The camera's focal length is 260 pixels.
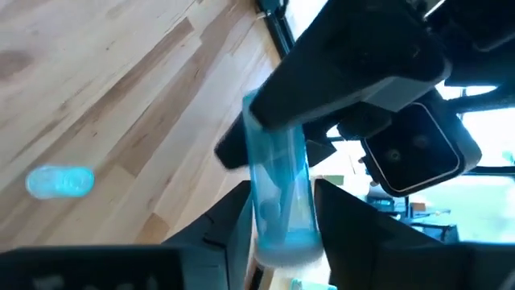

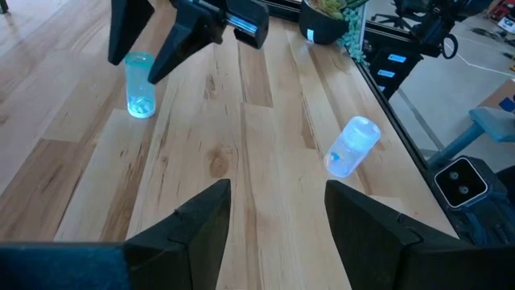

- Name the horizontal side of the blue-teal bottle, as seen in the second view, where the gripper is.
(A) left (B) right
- A
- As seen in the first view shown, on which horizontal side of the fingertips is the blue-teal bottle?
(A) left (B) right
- A
